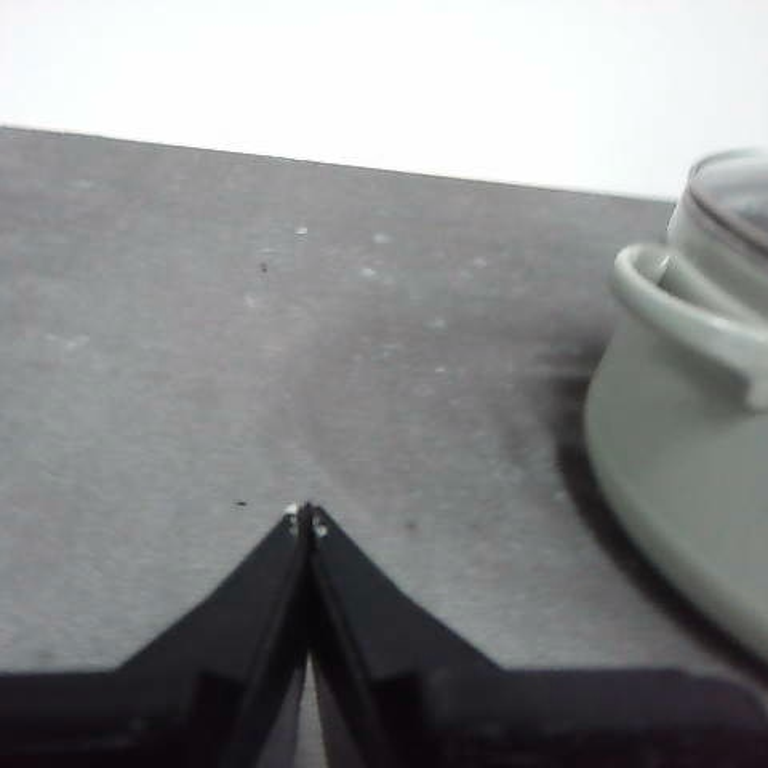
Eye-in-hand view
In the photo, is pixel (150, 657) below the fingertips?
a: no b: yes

b

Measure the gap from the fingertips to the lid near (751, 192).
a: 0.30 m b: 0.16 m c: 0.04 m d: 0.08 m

a

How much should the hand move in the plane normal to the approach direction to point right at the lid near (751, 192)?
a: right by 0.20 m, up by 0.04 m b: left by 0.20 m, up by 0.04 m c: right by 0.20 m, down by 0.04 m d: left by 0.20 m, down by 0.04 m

a

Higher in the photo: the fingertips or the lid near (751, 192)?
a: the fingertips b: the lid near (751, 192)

b

